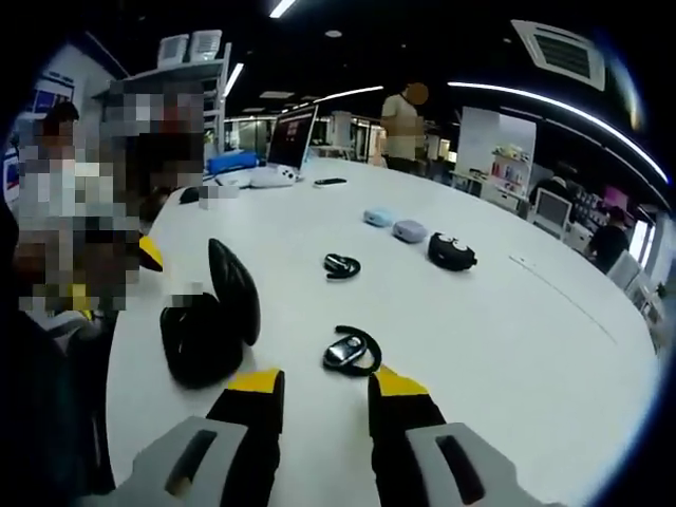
distance camera point (256,362)
A: 0.142 metres B: 0.036 metres C: 0.018 metres D: 0.071 metres
Answer: A
Next, the distance between point (481,148) and point (147,257).
A: 5.671 metres B: 7.958 metres C: 4.041 metres
Answer: A
Find out if point (289,187) is farther than 1 metre from the camera
A: Yes B: No
Answer: B
